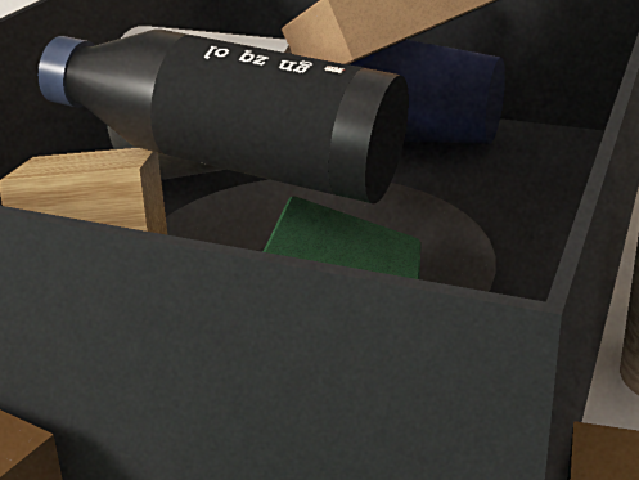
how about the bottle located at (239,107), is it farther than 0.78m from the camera no
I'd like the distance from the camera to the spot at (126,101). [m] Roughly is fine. 0.41m
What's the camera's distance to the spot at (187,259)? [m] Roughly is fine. 0.28m
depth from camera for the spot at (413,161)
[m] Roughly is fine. 0.60m
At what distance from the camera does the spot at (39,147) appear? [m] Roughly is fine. 0.52m
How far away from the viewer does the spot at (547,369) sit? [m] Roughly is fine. 0.26m
